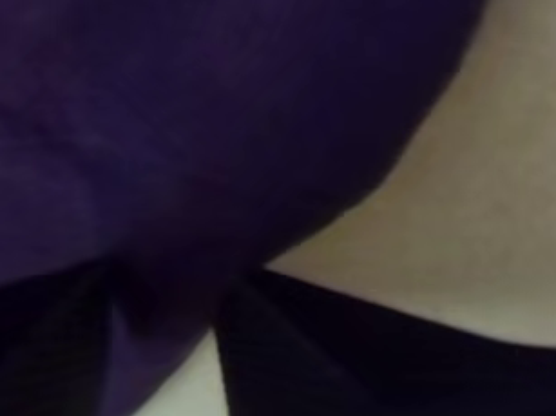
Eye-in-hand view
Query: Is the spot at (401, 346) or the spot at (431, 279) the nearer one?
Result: The spot at (401, 346)
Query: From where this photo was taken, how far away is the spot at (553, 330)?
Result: 109 millimeters
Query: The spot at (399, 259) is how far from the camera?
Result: 108 millimeters
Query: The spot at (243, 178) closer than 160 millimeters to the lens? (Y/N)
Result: Y
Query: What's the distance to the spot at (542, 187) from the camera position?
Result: 96 millimeters
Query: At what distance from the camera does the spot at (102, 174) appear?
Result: 101 millimeters
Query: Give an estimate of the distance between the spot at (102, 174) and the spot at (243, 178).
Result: 25 millimeters
